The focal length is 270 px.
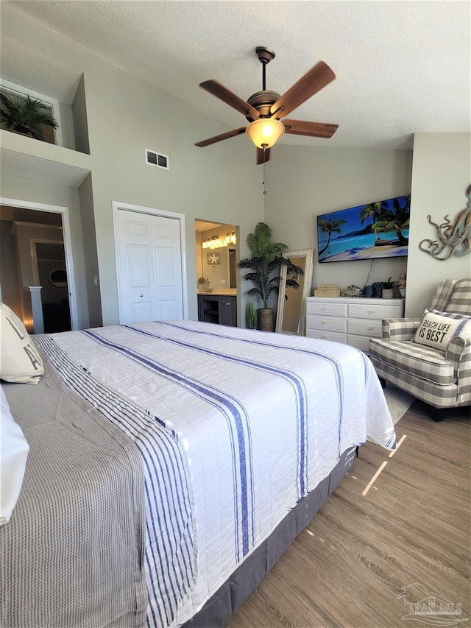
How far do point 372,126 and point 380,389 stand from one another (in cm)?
336

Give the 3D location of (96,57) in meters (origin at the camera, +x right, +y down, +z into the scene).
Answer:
(-1.60, -2.93, 3.06)

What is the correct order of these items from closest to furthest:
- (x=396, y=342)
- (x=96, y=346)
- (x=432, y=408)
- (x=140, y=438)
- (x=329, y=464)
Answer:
(x=140, y=438), (x=329, y=464), (x=96, y=346), (x=432, y=408), (x=396, y=342)

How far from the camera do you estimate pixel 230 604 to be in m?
0.87

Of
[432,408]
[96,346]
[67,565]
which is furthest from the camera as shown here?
[432,408]

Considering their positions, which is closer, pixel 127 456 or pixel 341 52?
pixel 127 456

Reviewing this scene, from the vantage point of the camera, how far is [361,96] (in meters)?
2.72

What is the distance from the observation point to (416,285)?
3.29m

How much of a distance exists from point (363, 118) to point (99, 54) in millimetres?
3116

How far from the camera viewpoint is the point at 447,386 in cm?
207

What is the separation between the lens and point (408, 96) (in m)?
2.61

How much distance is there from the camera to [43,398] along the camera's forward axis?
0.93 metres

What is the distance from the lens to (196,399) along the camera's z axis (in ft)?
2.85

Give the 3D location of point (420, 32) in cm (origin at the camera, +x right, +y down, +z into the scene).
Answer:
(135, -206, 195)

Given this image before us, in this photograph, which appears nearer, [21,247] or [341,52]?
[341,52]

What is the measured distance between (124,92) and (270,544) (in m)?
4.57

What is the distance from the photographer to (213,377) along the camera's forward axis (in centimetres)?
107

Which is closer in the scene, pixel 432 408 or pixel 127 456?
pixel 127 456

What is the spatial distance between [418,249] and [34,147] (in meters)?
4.41

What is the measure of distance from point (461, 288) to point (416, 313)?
616 mm

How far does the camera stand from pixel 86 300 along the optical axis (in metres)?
3.78

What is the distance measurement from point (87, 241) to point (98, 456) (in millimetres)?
3643

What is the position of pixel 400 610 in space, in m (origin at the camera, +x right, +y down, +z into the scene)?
(0.58, 1.04, 0.93)
